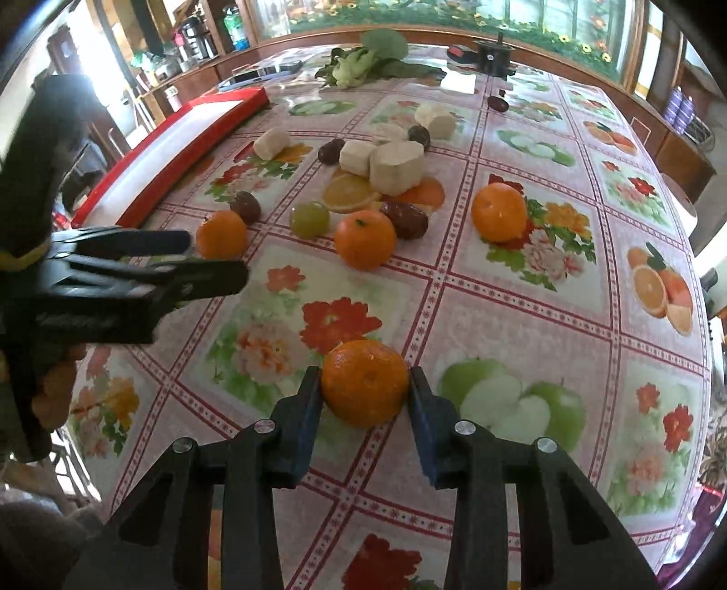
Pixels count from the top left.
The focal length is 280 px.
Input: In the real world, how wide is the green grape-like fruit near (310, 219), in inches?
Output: 1.0in
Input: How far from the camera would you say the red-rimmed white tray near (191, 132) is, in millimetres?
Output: 303mm
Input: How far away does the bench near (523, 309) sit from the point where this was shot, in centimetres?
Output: 13.5cm
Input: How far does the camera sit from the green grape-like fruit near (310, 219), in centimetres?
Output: 15.9cm
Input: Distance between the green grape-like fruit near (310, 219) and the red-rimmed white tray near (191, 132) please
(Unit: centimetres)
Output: 33.7cm
